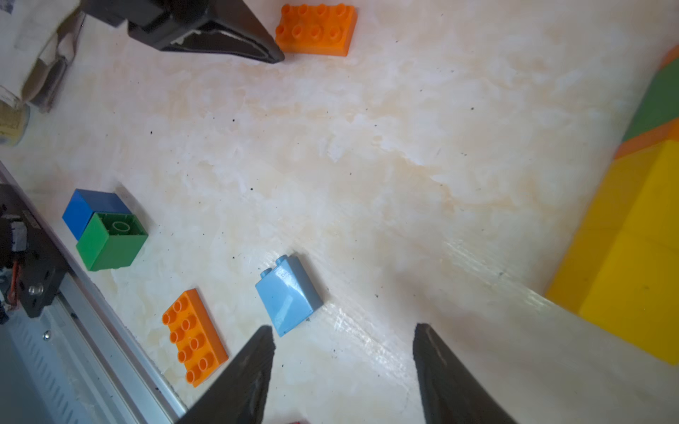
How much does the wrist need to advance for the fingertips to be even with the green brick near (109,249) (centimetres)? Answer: Roughly 11.1 centimetres.
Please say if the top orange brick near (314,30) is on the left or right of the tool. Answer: Left.
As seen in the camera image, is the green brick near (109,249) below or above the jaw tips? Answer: Above.
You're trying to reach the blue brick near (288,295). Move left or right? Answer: Left.
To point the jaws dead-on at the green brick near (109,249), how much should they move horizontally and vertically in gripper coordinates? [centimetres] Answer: 21.2 centimetres to the left, 4.3 centimetres down.
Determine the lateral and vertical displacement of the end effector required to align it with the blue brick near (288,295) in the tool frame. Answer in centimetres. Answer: 3.7 centimetres to the left, 3.7 centimetres down.
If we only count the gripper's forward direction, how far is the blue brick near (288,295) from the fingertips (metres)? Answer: Roughly 0.058 metres.
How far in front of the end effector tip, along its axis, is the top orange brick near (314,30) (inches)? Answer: Roughly 6.2 inches.
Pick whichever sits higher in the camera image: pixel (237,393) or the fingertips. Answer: The fingertips.
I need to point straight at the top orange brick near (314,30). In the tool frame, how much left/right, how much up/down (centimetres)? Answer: 2.2 centimetres to the left, 11.8 centimetres up.
